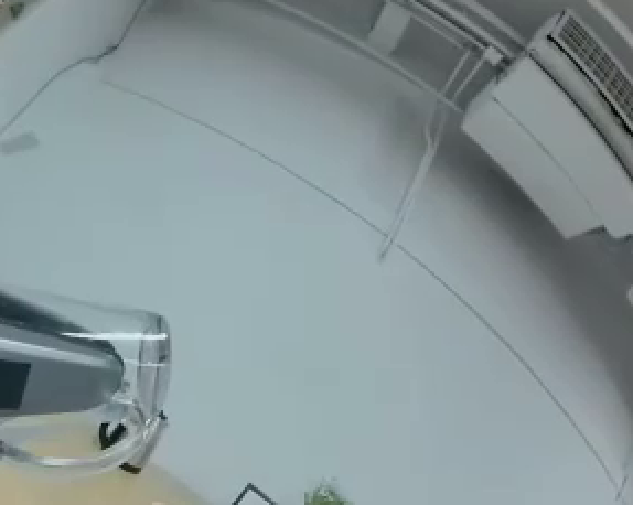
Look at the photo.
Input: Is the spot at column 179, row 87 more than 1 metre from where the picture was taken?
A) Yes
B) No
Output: A
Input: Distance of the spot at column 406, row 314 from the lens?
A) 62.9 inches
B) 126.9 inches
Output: A
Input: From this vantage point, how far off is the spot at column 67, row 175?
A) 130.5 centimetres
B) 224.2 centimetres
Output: A
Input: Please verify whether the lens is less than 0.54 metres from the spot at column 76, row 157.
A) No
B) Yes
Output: A
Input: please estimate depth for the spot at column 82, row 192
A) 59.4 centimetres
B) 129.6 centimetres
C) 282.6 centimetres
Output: B
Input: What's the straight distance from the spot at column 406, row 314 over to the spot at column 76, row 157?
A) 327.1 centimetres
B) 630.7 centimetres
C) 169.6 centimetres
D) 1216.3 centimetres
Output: C
